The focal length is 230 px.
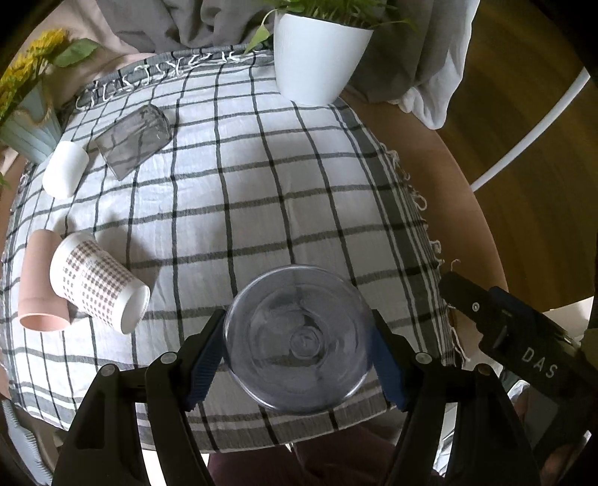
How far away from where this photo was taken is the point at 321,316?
0.313 feet

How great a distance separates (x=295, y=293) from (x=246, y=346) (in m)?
0.031

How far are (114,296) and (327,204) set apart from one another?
0.228 metres

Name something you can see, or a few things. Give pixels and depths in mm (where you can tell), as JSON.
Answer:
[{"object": "grey glass", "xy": [135, 140]}, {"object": "white cup", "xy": [65, 168]}, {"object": "flower vase", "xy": [26, 131]}, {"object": "pink cup", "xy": [39, 283]}, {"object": "clear plastic cup", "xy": [299, 336]}, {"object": "checked cloth", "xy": [261, 179], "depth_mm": 248}]

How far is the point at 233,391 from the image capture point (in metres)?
0.174

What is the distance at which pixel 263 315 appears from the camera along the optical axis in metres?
0.094

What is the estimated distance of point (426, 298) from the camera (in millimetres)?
230

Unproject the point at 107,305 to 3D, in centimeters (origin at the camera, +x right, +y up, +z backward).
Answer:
(-15.1, -4.1, -13.3)

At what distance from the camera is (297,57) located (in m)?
0.223

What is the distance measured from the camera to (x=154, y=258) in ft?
0.661

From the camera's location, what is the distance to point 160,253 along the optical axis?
204 mm

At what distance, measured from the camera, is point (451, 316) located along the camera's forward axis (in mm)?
230

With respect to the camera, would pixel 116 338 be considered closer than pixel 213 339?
No

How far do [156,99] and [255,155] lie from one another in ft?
0.809

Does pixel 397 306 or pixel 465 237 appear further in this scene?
pixel 465 237

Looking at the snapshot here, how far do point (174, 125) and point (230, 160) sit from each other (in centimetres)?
12.3

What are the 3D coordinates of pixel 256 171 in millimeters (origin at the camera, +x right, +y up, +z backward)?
(-46, 96, -251)
